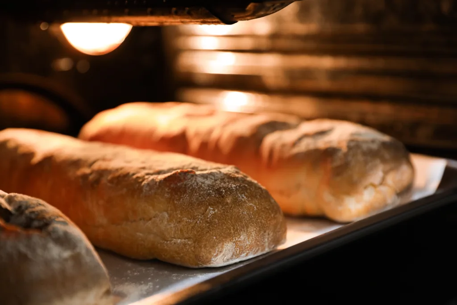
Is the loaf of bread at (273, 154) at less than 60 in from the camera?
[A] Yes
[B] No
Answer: A
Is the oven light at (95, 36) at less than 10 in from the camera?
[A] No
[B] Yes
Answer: A
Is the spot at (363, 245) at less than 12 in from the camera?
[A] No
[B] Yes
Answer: A
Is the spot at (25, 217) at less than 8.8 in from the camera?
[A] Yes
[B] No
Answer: B
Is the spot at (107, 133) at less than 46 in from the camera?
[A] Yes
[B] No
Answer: A
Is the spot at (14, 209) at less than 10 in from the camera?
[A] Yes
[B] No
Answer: B
